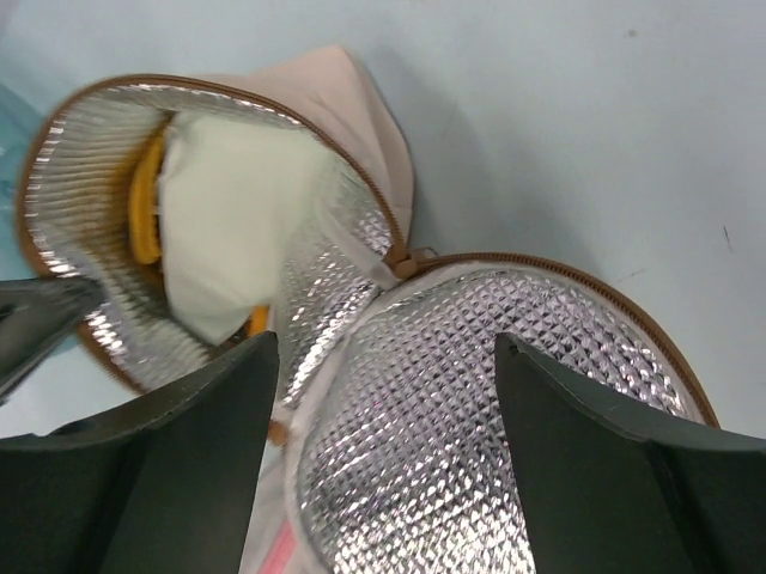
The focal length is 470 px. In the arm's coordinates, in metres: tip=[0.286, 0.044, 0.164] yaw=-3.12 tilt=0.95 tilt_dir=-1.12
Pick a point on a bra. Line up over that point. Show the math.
Bra: at (233, 209)
Where the gripper would land: (446, 324)
Gap right in the image ≈ -0.124 m
Gap up in the image ≈ 0.055 m
Image right, in the arm's axes = (cos(yaw), sin(yaw)) = (cos(-3.12), sin(-3.12)) = (-1.000, -0.022)
Image up, in the arm's axes = (-sin(yaw), cos(yaw)) = (0.022, -1.000)
Move = gap right · image right + gap up · image up = -0.124 · (-1.000, -0.022) + 0.055 · (0.022, -1.000) = (0.125, -0.052) m
New position = tip + move = (0.286, 0.044) + (0.125, -0.052) = (0.411, -0.008) m
Length of the move = √(0.125² + (-0.052)²) = 0.135 m
Lined up before the move (within 0.02 m)? 0.135 ≥ 0.02, so no
